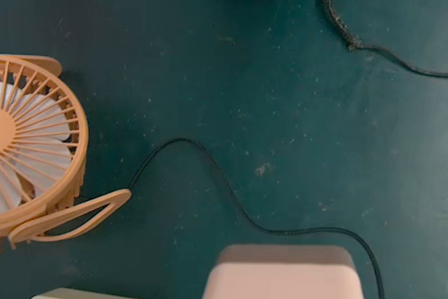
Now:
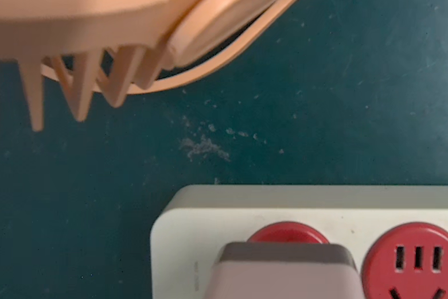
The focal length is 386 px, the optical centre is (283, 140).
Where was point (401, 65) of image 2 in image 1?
[159, 246]
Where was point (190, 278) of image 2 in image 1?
out of view
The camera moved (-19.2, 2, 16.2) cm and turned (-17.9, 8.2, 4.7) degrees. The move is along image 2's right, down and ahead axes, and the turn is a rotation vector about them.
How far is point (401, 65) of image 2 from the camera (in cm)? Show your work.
In image 1: (159, 246)
Lens distortion: small, but non-square pixels can throw off triangulation
Depth by eye ≈ 15.2 cm
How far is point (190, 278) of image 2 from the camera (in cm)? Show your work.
In image 1: out of view, so can't triangulate
Depth by eye ≈ 13.4 cm
